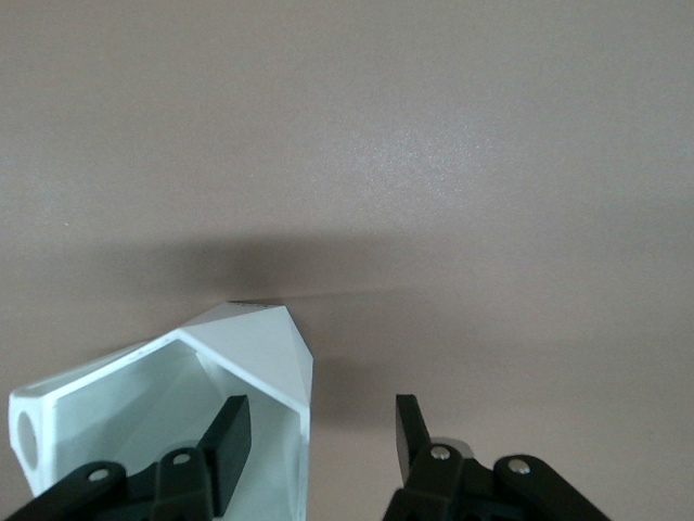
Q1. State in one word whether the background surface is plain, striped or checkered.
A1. Plain

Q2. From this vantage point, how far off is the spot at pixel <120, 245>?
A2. Around 20.7 cm.

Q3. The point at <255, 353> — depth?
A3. Around 15.1 cm.

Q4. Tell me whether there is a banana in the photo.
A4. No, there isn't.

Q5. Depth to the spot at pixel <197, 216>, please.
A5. Around 20.7 cm.

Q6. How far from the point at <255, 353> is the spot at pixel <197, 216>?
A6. Around 8.9 cm.

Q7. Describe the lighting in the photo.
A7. The lighting is dim and soft, with blurry shadows and a faint glare on the surface.

